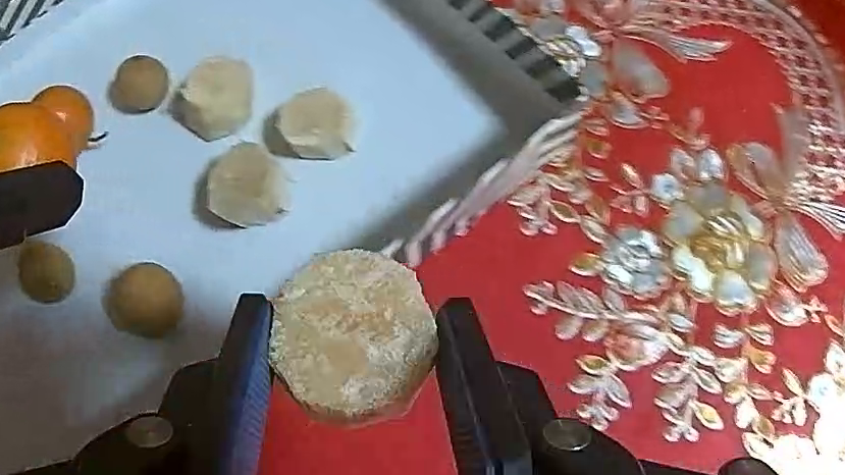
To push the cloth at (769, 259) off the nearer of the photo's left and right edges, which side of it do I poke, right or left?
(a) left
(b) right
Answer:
a
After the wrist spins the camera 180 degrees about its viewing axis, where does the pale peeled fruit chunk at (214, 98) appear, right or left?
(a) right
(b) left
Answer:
a
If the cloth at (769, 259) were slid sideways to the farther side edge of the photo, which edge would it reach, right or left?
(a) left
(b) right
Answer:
a
